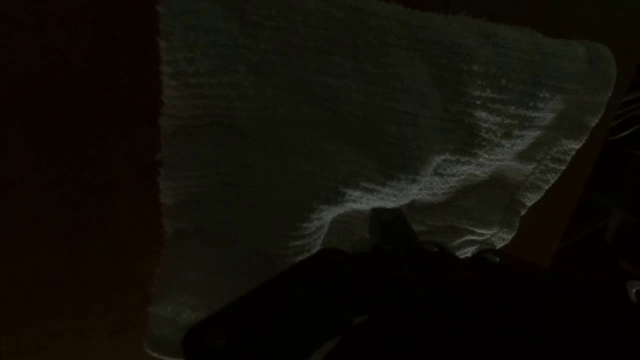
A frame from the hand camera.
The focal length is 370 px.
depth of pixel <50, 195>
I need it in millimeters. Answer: 162 millimeters
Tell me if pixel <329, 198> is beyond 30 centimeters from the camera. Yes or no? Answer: no
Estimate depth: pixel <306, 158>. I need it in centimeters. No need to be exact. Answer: 15 centimeters
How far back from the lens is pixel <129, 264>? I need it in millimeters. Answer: 191 millimeters
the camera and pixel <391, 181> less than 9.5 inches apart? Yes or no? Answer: yes
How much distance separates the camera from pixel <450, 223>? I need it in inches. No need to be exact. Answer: 7 inches
